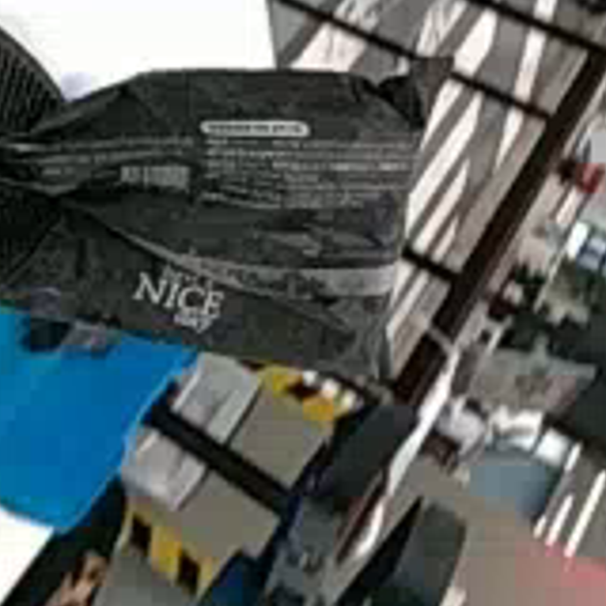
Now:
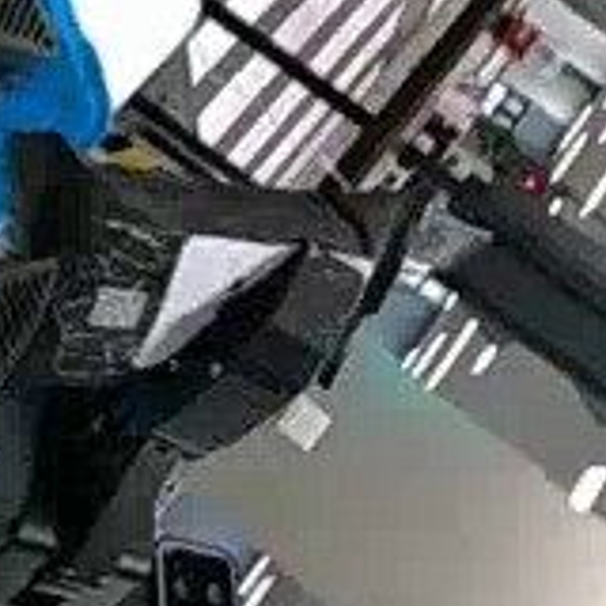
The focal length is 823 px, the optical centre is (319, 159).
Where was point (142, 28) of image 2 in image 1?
hidden
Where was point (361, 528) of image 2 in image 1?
out of view
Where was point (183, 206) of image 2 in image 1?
moved
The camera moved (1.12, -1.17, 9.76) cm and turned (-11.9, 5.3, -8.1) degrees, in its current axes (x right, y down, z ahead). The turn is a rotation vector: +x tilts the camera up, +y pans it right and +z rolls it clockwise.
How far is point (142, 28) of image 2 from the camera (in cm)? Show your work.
Same point in image 1: hidden, so can't triangulate
Estimated depth ≈ 76.4 cm
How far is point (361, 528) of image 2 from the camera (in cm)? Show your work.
Same point in image 1: out of view, so can't triangulate
Estimated depth ≈ 226.0 cm
